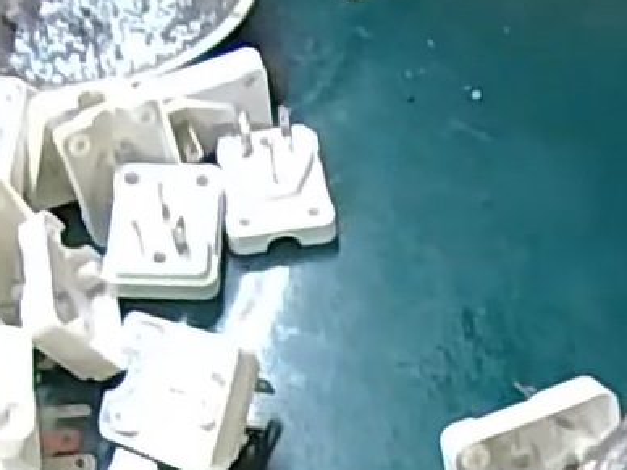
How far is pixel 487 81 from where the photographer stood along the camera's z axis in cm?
42.6

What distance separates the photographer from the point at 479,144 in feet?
1.33

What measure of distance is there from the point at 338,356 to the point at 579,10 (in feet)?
0.66

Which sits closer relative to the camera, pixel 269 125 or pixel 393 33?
pixel 269 125

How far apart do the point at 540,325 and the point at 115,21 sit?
22.3cm

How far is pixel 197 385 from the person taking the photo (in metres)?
0.31

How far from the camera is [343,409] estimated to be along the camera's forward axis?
330 millimetres

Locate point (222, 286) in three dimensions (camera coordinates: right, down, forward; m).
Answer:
(-0.030, 0.017, 0.362)

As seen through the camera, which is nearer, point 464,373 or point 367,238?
point 464,373

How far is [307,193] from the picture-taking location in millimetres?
375

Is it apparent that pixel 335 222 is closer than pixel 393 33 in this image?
Yes

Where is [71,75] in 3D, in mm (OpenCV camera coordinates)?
(-95, -63, 428)

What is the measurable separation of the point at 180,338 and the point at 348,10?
20.1 centimetres

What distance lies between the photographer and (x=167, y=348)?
31.8cm

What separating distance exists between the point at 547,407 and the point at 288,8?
238mm

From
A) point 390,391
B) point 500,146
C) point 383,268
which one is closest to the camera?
point 390,391

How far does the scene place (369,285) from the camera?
36.2 cm

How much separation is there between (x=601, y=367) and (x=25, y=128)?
0.664ft

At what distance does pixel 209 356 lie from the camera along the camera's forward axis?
30.8 cm

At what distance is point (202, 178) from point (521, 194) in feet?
0.37

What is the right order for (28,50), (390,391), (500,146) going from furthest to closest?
(28,50) > (500,146) > (390,391)

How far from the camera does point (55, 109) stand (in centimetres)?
35.8

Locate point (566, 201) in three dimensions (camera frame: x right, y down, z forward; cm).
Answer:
(8.8, -1.2, 38.2)
